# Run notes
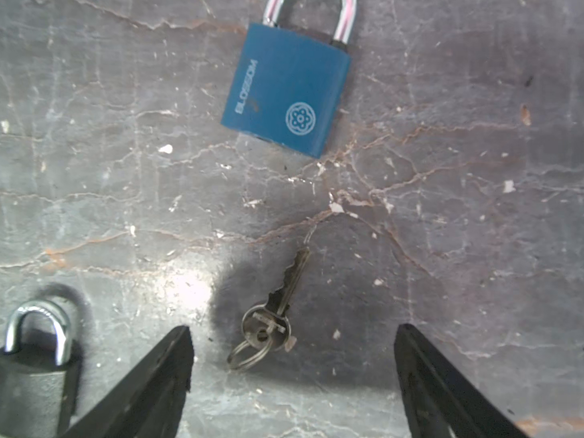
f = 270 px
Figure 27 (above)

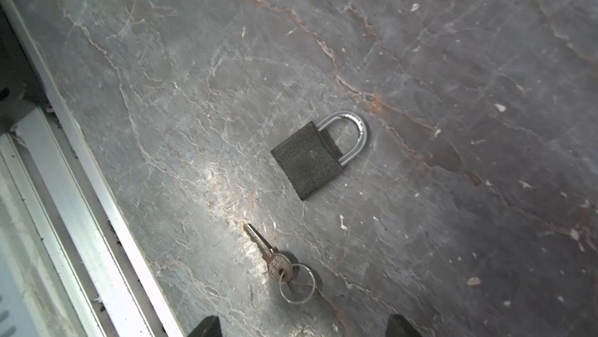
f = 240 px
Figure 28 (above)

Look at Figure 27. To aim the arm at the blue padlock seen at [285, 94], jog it 0.002 metres left and 0.074 metres up.
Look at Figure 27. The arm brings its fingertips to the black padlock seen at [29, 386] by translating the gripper 0.104 metres left, 0.025 metres down and 0.002 metres forward.
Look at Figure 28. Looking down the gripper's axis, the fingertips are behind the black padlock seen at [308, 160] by 0.061 metres.
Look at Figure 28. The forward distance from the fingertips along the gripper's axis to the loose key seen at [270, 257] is 0.050 metres.
